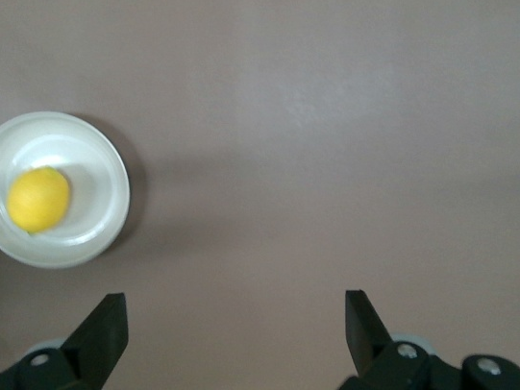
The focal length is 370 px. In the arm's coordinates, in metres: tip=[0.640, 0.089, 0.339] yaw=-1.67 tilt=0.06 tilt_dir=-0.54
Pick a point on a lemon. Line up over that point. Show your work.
Lemon: pixel (38, 195)
Spot straight below the gripper: (245, 189)
Gap right in the image ≈ -0.244 m
Gap up in the image ≈ 0.005 m
Image right, in the arm's axes = (cos(yaw), sin(yaw)) = (cos(-1.67), sin(-1.67)) = (-0.099, -0.995)
Image up, in the arm's axes = (-sin(yaw), cos(yaw)) = (0.995, -0.099)
Move = gap right * image right + gap up * image up = -0.244 * (-0.099, -0.995) + 0.005 * (0.995, -0.099) = (0.029, 0.242) m
Target = tip + move = (0.640, 0.089) + (0.029, 0.242) = (0.669, 0.331) m
Distance to move = sqrt(0.029^2 + 0.242^2) = 0.244 m
Lined up before the move (within 0.02 m)? 0.244 >= 0.02, so no
